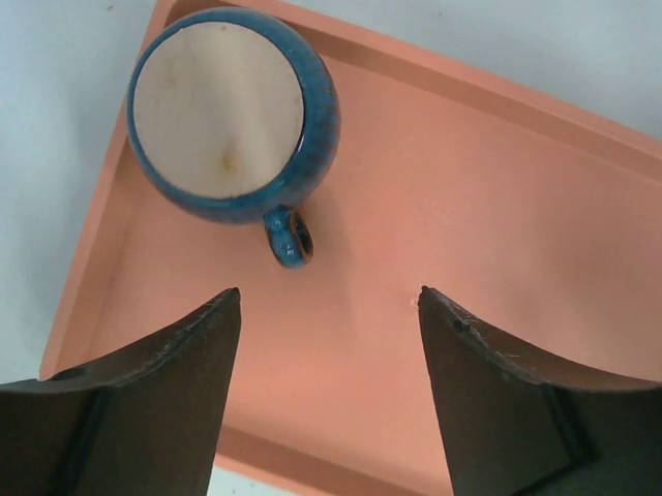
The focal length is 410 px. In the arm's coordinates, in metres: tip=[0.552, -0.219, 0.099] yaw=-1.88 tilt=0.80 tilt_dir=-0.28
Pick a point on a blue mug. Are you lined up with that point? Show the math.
Blue mug: at (270, 202)
Going straight down, the gripper lands at: (331, 270)
Error right in the picture ~ -0.021 m
Error up in the picture ~ 0.034 m
Picture right, in the arm's axes = (cos(yaw), sin(yaw)) = (cos(-1.88), sin(-1.88)) = (-0.304, -0.953)
Picture up, in the arm's axes = (-sin(yaw), cos(yaw)) = (0.953, -0.304)
Move = error right * picture right + error up * picture up = -0.021 * (-0.304, -0.953) + 0.034 * (0.953, -0.304) = (0.039, 0.010) m
Target = tip + move = (0.552, -0.219) + (0.039, 0.010) = (0.591, -0.209) m
Distance to move = sqrt(0.039**2 + 0.010**2) = 0.040 m
Lined up (within 0.02 m)? 0.040 >= 0.02, so no
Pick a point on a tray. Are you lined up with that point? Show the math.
Tray: at (472, 186)
Going straight down, the gripper lands at: (331, 270)
Error right in the picture ~ 0.072 m
Error up in the picture ~ 0.043 m
Picture right, in the arm's axes = (cos(yaw), sin(yaw)) = (cos(-1.88), sin(-1.88)) = (-0.304, -0.953)
Picture up, in the arm's axes = (-sin(yaw), cos(yaw)) = (0.953, -0.304)
Move = error right * picture right + error up * picture up = 0.072 * (-0.304, -0.953) + 0.043 * (0.953, -0.304) = (0.019, -0.082) m
Target = tip + move = (0.552, -0.219) + (0.019, -0.082) = (0.571, -0.301) m
Distance to move = sqrt(0.019**2 + (-0.082)**2) = 0.084 m
Lined up (within 0.02 m)? 0.084 >= 0.02, so no
